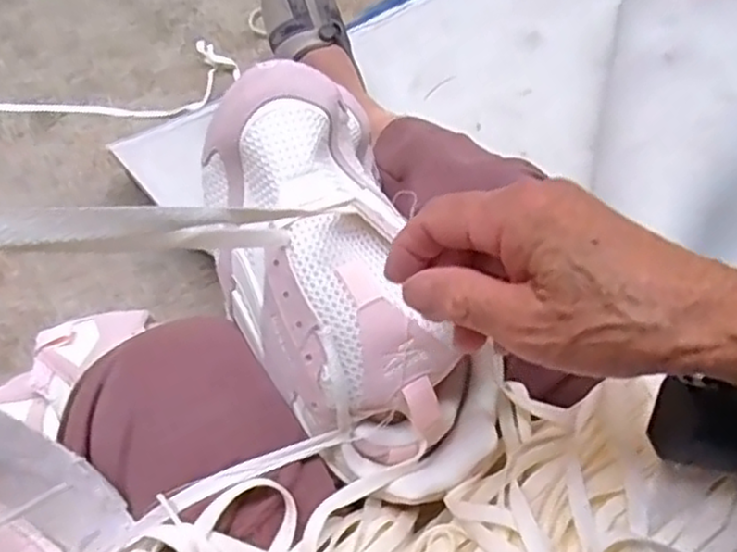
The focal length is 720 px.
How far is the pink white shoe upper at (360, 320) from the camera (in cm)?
39.7
